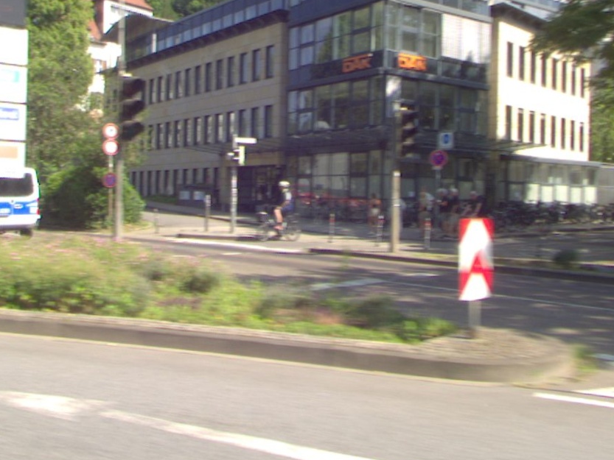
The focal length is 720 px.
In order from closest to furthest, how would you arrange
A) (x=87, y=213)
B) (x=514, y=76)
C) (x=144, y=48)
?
(x=87, y=213)
(x=514, y=76)
(x=144, y=48)

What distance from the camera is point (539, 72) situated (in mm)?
42547

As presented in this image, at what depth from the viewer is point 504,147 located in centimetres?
3896

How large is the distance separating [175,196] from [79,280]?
39425 millimetres

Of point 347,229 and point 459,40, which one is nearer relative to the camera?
point 347,229

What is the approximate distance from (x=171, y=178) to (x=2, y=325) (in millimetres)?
43332

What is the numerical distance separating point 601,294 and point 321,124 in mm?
30419

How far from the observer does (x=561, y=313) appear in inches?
411

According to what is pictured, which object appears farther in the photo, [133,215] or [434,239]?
[133,215]

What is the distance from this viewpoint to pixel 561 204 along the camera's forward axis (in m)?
39.6

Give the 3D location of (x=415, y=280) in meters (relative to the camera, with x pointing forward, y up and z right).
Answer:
(13.87, -0.89, 2.00)

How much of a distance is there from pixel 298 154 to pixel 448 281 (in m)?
24.7

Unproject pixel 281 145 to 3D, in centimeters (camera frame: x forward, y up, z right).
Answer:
(4058, 461, -150)

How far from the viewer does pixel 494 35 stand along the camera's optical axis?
39118mm

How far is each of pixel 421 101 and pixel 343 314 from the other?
32689 mm

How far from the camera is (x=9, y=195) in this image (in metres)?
22.1

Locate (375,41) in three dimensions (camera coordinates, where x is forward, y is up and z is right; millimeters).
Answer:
(37534, 9405, 3496)

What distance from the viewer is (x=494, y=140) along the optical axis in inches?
1544

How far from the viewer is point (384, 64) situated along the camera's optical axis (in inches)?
1307

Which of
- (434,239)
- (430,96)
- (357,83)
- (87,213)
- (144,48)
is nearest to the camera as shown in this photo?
(434,239)

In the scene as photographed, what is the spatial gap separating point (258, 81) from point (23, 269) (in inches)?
1358

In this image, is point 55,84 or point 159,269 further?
point 55,84

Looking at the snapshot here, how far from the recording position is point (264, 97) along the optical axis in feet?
136
